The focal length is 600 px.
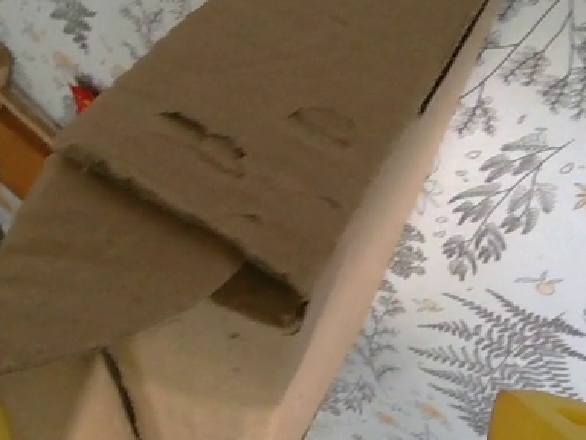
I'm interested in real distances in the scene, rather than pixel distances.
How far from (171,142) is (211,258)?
0.070 ft

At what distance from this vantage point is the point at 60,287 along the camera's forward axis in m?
0.085

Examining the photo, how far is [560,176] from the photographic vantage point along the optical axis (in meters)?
0.248

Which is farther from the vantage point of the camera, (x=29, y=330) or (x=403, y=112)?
(x=403, y=112)

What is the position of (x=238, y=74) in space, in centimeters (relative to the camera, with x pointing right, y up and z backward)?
(-1.0, 2.8, -11.3)

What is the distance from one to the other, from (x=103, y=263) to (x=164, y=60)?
4.4 cm

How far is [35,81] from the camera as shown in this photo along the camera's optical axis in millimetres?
430

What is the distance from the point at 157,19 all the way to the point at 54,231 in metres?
0.251

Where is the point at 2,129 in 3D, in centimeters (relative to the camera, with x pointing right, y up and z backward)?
(-24.3, 7.6, -47.6)

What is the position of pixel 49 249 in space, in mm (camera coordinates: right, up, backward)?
(-37, -4, -87)

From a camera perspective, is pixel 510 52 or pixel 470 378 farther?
pixel 470 378

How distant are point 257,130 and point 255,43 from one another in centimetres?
2.5

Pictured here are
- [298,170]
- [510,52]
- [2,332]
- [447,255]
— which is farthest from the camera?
[447,255]

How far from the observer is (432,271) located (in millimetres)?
333

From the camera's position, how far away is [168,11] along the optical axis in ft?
0.995

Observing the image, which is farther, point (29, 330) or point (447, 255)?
point (447, 255)

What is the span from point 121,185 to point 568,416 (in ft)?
0.242

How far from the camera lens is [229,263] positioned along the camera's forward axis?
0.303 feet

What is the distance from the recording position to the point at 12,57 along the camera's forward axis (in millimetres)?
423

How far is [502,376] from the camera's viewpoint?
36.5 centimetres

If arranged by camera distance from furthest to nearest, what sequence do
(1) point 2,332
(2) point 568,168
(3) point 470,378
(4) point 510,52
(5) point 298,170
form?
(3) point 470,378 → (2) point 568,168 → (4) point 510,52 → (5) point 298,170 → (1) point 2,332

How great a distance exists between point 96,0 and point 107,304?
0.952ft

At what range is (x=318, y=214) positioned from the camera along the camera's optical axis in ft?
0.316
